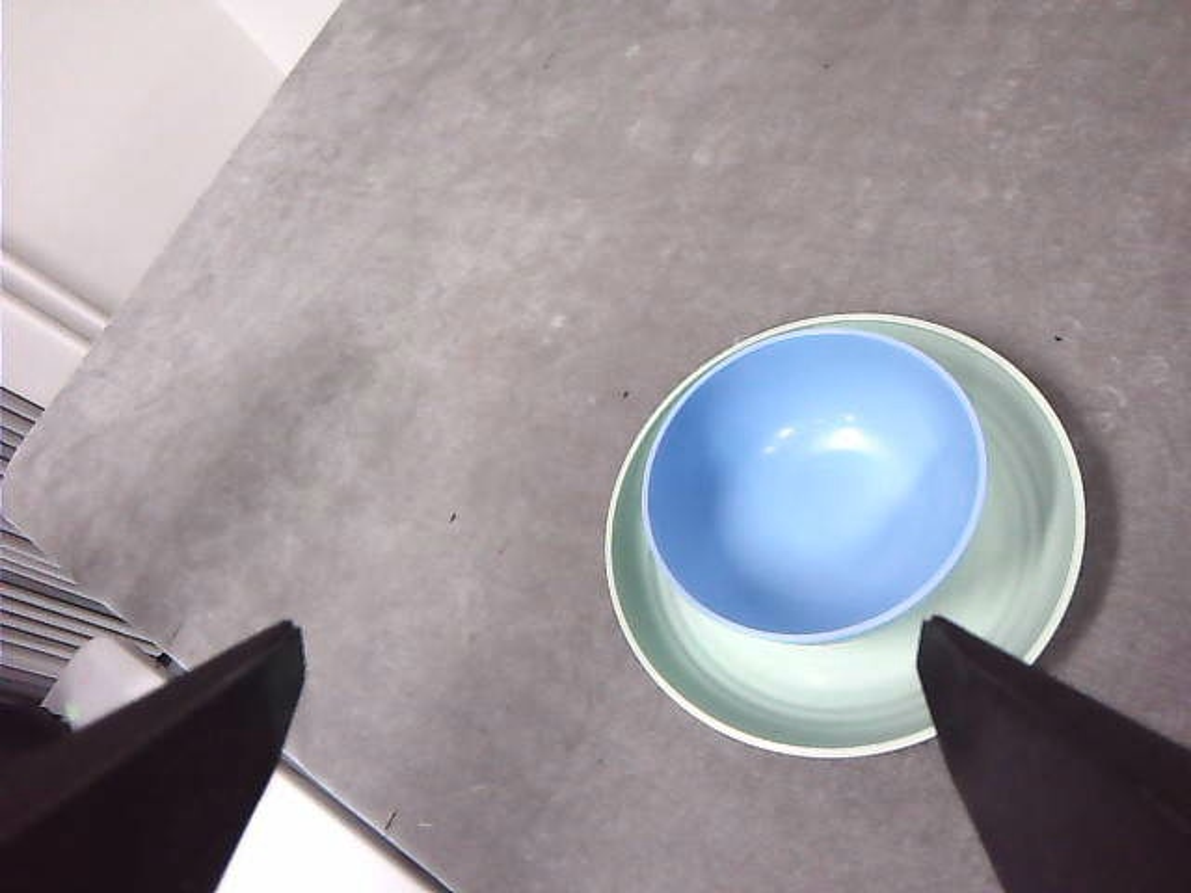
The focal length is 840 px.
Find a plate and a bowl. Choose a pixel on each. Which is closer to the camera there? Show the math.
Plate: at (1033, 560), depth ≈ 33.2 cm
Bowl: at (814, 480), depth ≈ 38.8 cm
Depths: 33.2 < 38.8
Closer: plate
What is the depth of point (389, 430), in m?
0.530
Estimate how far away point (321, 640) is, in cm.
47.8
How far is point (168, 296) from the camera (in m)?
0.729
